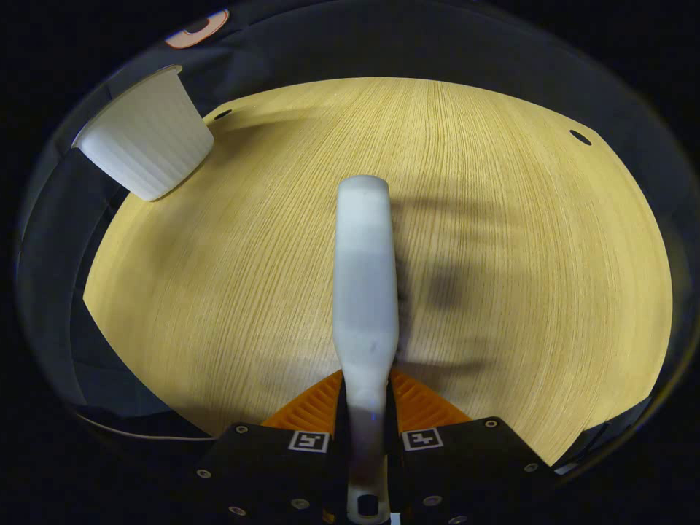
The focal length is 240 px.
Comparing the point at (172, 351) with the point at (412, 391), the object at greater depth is the point at (172, 351).
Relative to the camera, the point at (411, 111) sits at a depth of 25.7 cm.
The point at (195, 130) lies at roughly 23.7 cm from the camera.
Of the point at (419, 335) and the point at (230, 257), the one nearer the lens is the point at (419, 335).
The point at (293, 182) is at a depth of 22.6 cm.
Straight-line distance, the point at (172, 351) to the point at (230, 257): 13.4 cm.
